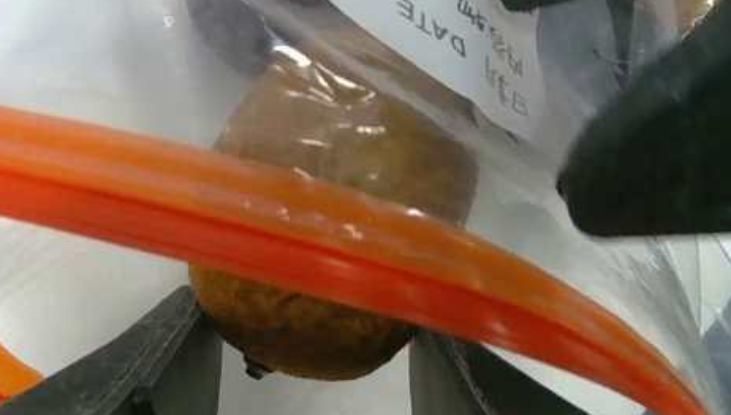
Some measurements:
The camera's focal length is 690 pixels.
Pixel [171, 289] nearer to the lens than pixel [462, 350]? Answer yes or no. No
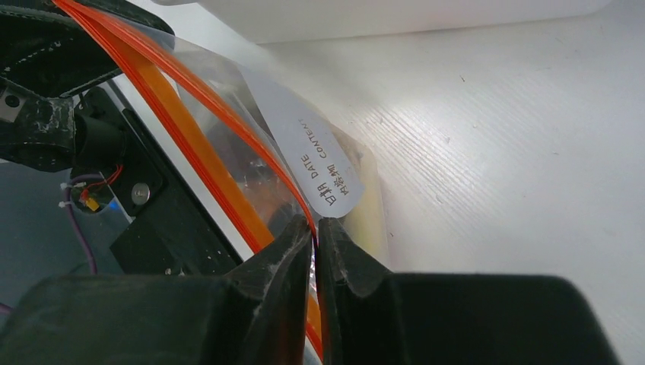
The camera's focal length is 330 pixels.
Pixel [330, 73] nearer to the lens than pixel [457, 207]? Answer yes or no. No
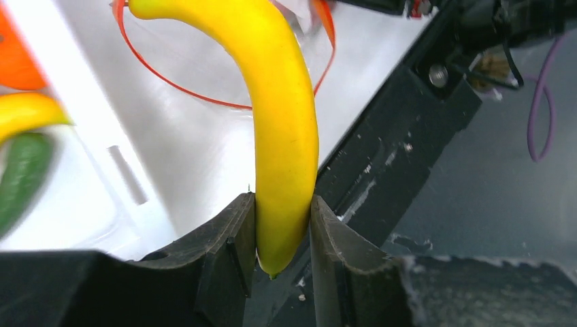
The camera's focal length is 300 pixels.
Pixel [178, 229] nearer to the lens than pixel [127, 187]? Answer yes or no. No
